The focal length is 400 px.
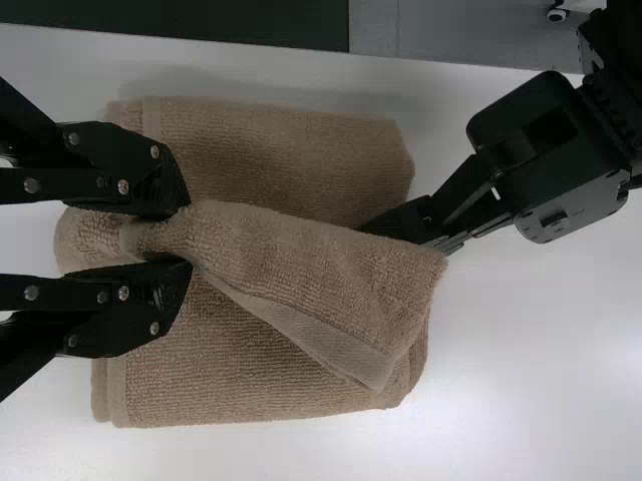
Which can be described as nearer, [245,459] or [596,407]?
[245,459]

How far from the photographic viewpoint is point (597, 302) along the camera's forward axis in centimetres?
36.7

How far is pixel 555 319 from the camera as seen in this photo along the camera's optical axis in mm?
356

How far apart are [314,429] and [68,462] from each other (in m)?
0.167

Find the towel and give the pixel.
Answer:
[302,150]

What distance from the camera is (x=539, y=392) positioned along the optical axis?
1.205 ft

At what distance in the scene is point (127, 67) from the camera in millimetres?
240

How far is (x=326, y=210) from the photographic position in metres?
0.278

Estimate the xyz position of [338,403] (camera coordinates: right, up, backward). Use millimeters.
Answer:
(9, -112, -266)

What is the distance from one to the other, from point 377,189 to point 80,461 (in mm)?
272

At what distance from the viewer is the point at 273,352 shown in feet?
0.844

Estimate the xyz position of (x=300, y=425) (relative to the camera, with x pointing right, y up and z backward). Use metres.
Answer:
(-0.019, -0.144, -0.302)

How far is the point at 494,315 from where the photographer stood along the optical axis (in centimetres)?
33.5

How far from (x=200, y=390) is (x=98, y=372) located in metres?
0.062

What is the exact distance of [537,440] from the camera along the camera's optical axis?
0.378m

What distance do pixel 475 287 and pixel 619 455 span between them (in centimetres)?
28.3

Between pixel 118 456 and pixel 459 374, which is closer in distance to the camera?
pixel 118 456

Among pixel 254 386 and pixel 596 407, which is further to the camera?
pixel 596 407
